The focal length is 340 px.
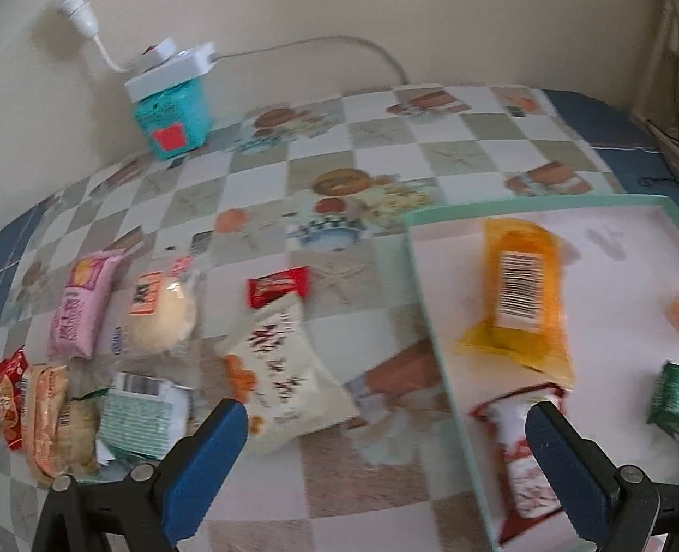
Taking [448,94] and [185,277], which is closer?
[185,277]

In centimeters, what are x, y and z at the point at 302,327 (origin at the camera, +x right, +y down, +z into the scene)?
(-2.3, 3.1, 20.3)

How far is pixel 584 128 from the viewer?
332 mm

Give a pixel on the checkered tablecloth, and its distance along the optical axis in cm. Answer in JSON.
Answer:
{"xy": [378, 486], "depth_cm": 15.3}

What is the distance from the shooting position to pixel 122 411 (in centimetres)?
16.7

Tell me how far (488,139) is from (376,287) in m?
0.226

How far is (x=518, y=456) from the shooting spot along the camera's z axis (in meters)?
0.126

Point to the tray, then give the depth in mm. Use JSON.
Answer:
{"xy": [628, 296], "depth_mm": 189}

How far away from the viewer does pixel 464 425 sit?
16.2 centimetres

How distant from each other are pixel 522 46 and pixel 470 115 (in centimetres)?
18.5

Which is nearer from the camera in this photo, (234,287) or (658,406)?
(658,406)

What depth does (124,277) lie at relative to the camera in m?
0.270

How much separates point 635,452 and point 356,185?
0.992 ft

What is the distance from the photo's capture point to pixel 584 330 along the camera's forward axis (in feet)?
0.595

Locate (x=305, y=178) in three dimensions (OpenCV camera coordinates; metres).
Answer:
(-0.034, -0.091, 0.305)

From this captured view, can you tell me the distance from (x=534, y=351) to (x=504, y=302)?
0.105ft

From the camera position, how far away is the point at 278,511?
0.150 metres

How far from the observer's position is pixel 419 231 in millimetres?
232
